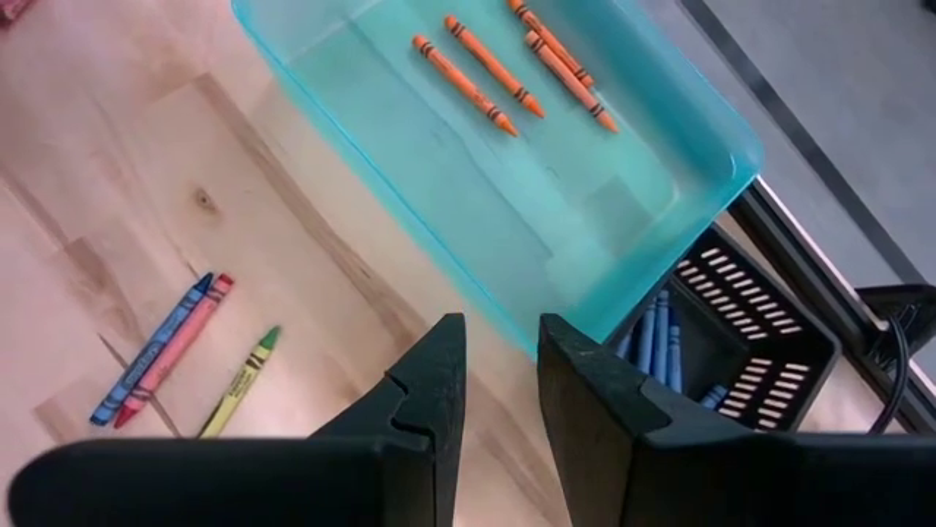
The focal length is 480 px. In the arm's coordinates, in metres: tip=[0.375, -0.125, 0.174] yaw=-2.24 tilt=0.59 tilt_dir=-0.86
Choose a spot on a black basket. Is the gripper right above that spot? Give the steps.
Black basket: pixel (688, 344)
Going straight down, the gripper lands at: (444, 356)
Error right in the picture ≈ 0.161 m
Error up in the picture ≈ 0.009 m
Picture right, in the arm's axes = (cos(yaw), sin(yaw)) = (cos(-2.24), sin(-2.24)) = (-0.620, -0.784)
Picture up, in the arm's axes = (-sin(yaw), cos(yaw)) = (0.784, -0.620)
Move = error right × picture right + error up × picture up = 0.161 × (-0.620, -0.784) + 0.009 × (0.784, -0.620) = (-0.093, -0.132) m
New position = tip + move = (0.375, -0.125) + (-0.093, -0.132) = (0.282, -0.257) m
Length of the move = √((-0.093)² + (-0.132)²) = 0.161 m
Lined up (within 0.02 m)? 0.161 ≥ 0.02, so no
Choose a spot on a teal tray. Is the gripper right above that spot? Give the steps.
Teal tray: pixel (439, 161)
Going straight down, the gripper lands at: (444, 356)
Error right in the picture ≈ -0.004 m
Error up in the picture ≈ 0.122 m
Picture right, in the arm's axes = (cos(yaw), sin(yaw)) = (cos(-2.24), sin(-2.24)) = (-0.620, -0.784)
Picture up, in the arm's axes = (-sin(yaw), cos(yaw)) = (0.784, -0.620)
Move = error right × picture right + error up × picture up = -0.004 × (-0.620, -0.784) + 0.122 × (0.784, -0.620) = (0.098, -0.073) m
New position = tip + move = (0.375, -0.125) + (0.098, -0.073) = (0.473, -0.198) m
Length of the move = √(0.098² + (-0.073)²) = 0.122 m
Lined up (within 0.02 m)? 0.122 ≥ 0.02, so no
